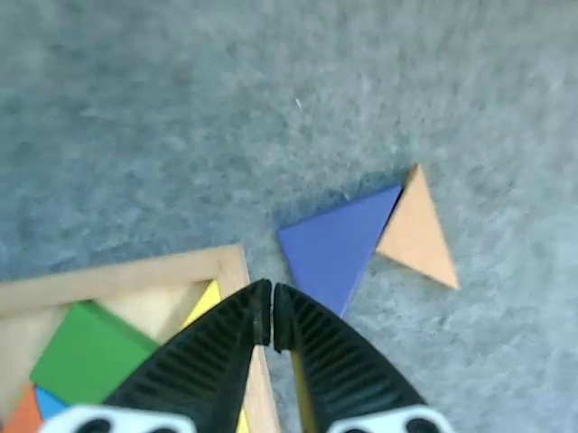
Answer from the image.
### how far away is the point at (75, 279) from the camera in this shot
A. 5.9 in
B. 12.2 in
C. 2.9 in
A

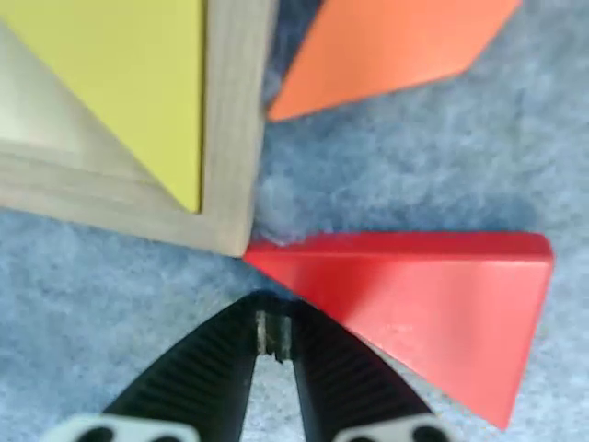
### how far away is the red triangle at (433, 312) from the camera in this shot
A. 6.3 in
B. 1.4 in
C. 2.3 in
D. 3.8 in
D

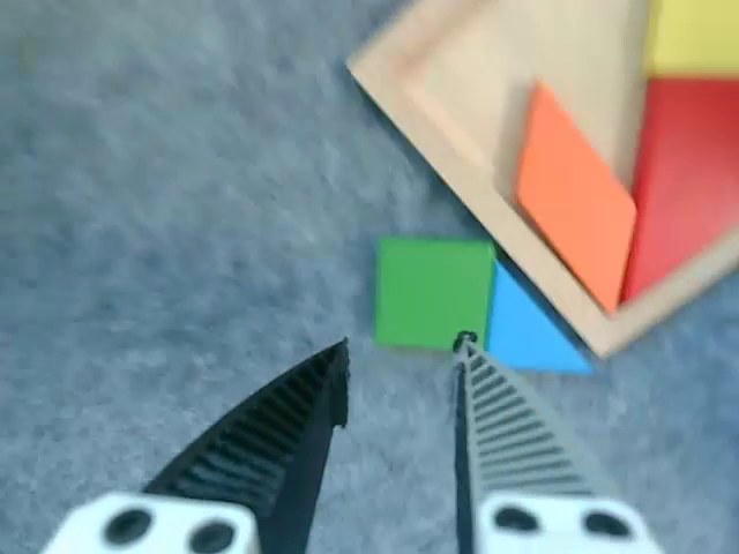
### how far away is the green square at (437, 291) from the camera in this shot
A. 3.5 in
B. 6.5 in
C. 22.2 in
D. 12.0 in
B

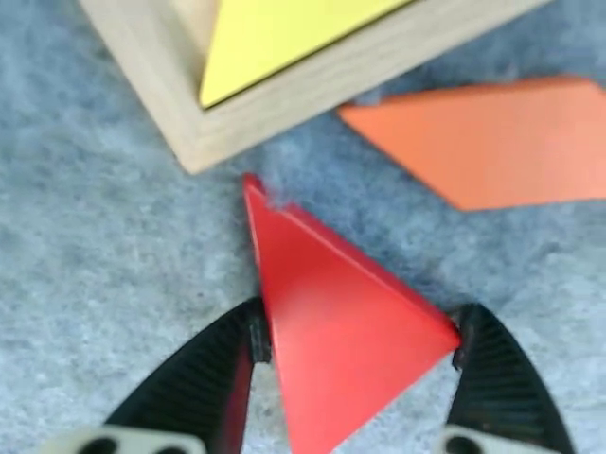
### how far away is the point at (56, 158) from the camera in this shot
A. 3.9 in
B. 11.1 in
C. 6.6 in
A

